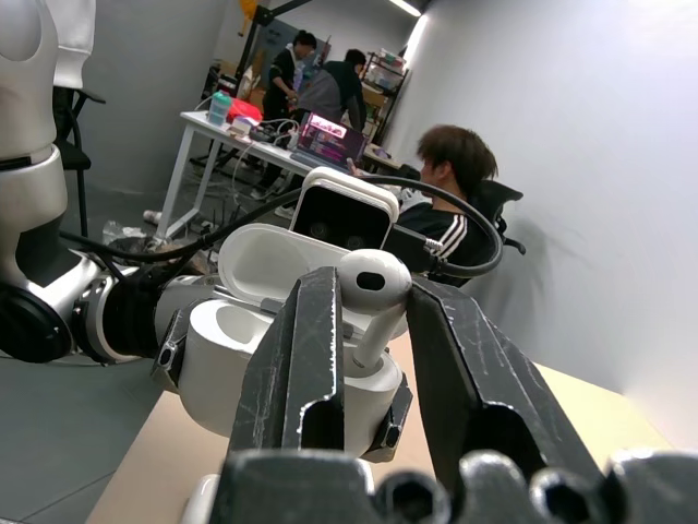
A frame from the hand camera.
Range to the spot at pixel column 303, row 309, in cm? Roughly is fine. Number only.
8
Measure the spot at pixel column 238, row 304 to the spot at pixel column 152, row 280, straight line. Use cm. Roughly is fine. Number only.
14
At what distance from the camera does the spot at pixel column 219, row 319 appear, in cm? Roughly is fine. Number only.
15
Which is closer to where the photo was taken from, the spot at pixel column 238, row 304 or the spot at pixel column 135, row 483?
spot at pixel column 238, row 304
